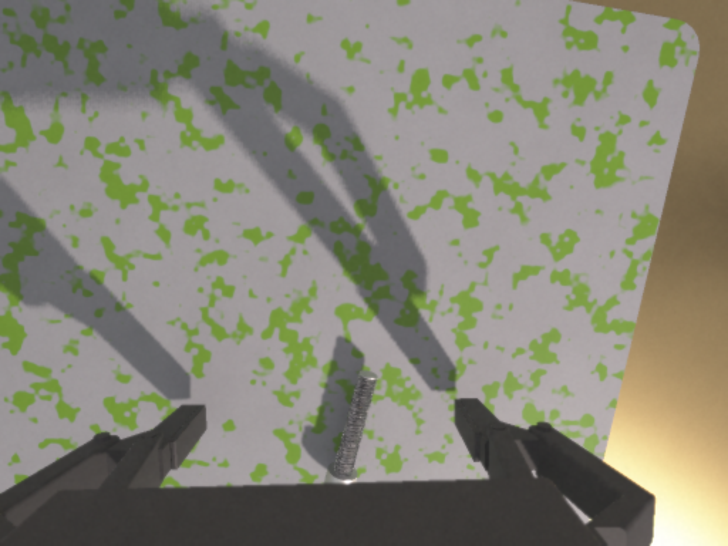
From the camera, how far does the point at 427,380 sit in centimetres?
17.6

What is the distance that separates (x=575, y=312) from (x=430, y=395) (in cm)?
6.8

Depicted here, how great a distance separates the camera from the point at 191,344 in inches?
6.75

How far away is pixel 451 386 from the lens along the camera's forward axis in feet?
0.58

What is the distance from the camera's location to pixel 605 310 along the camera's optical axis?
0.572ft

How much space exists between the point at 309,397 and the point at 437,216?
0.292 ft

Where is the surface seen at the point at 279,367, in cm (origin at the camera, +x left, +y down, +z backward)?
(3.4, 3.8, -17.4)

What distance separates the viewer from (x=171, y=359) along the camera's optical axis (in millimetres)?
172

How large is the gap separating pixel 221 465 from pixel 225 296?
0.235ft

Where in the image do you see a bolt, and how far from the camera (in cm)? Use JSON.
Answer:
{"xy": [353, 430], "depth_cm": 16.8}

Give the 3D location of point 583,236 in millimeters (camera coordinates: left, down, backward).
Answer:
(-87, -14, -170)

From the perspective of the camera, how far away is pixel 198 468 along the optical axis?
17.9 cm

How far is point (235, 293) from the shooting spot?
0.17 m

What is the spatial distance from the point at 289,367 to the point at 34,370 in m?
0.10

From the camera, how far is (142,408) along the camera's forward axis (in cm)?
17.4
